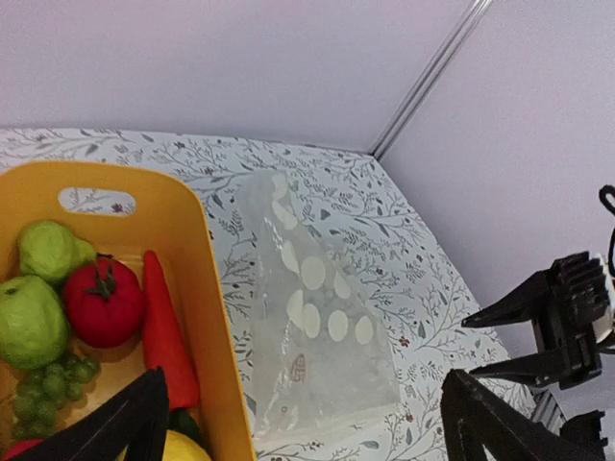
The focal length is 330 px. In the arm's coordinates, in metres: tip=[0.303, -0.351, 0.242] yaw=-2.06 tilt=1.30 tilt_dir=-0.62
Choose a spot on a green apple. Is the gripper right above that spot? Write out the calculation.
Green apple: at (29, 321)
Spot straight below the gripper: (204, 447)
Offset right in the picture ≈ -0.157 m
Offset up in the picture ≈ 0.050 m
Picture right, in the arm's axes = (cos(yaw), sin(yaw)) = (cos(-2.06), sin(-2.06)) = (-0.470, -0.883)
Picture up, in the arm's axes = (-sin(yaw), cos(yaw)) = (0.883, -0.470)
Move = offset right * picture right + offset up * picture up = -0.157 * (-0.470, -0.883) + 0.050 * (0.883, -0.470) = (0.118, 0.115) m
Goal = tip + move = (0.303, -0.351) + (0.118, 0.115) = (0.421, -0.236) m
Length of the move = sqrt(0.118^2 + 0.115^2) = 0.165 m
Lined up (within 0.02 m)? 0.165 >= 0.02, so no
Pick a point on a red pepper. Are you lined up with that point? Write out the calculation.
Red pepper: at (163, 331)
Spot straight below the gripper: (204, 447)
Offset right in the picture ≈ -0.050 m
Offset up in the picture ≈ 0.098 m
Picture right, in the arm's axes = (cos(yaw), sin(yaw)) = (cos(-2.06), sin(-2.06)) = (-0.470, -0.883)
Picture up, in the arm's axes = (-sin(yaw), cos(yaw)) = (0.883, -0.470)
Move = offset right * picture right + offset up * picture up = -0.050 * (-0.470, -0.883) + 0.098 * (0.883, -0.470) = (0.110, -0.002) m
Goal = tip + move = (0.303, -0.351) + (0.110, -0.002) = (0.413, -0.353) m
Length of the move = sqrt(0.110^2 + (-0.002)^2) = 0.110 m
Lined up (within 0.02 m)? 0.110 >= 0.02, so no
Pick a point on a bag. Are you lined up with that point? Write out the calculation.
Bag: at (317, 327)
Spot straight below the gripper: (204, 447)
Offset right in the picture ≈ 0.127 m
Offset up in the picture ≈ 0.173 m
Picture right, in the arm's axes = (cos(yaw), sin(yaw)) = (cos(-2.06), sin(-2.06)) = (-0.470, -0.883)
Picture up, in the arm's axes = (-sin(yaw), cos(yaw)) = (0.883, -0.470)
Move = offset right * picture right + offset up * picture up = 0.127 * (-0.470, -0.883) + 0.173 * (0.883, -0.470) = (0.093, -0.193) m
Goal = tip + move = (0.303, -0.351) + (0.093, -0.193) = (0.396, -0.544) m
Length of the move = sqrt(0.093^2 + (-0.193)^2) = 0.214 m
Lined up (within 0.02 m)? 0.214 >= 0.02, so no
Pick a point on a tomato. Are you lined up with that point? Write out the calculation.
Tomato: at (100, 302)
Spot straight below the gripper: (204, 447)
Offset right in the picture ≈ -0.108 m
Offset up in the picture ≈ 0.093 m
Picture right, in the arm's axes = (cos(yaw), sin(yaw)) = (cos(-2.06), sin(-2.06)) = (-0.470, -0.883)
Picture up, in the arm's axes = (-sin(yaw), cos(yaw)) = (0.883, -0.470)
Move = offset right * picture right + offset up * picture up = -0.108 * (-0.470, -0.883) + 0.093 * (0.883, -0.470) = (0.133, 0.052) m
Goal = tip + move = (0.303, -0.351) + (0.133, 0.052) = (0.436, -0.299) m
Length of the move = sqrt(0.133^2 + 0.052^2) = 0.143 m
Lined up (within 0.02 m)? 0.143 >= 0.02, so no
